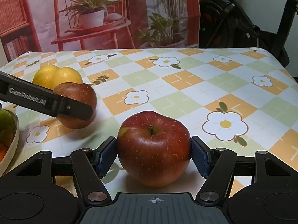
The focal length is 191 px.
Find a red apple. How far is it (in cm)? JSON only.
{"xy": [154, 147], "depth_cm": 11.8}
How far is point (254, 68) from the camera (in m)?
0.346
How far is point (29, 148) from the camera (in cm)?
21.6
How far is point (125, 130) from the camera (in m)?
0.130
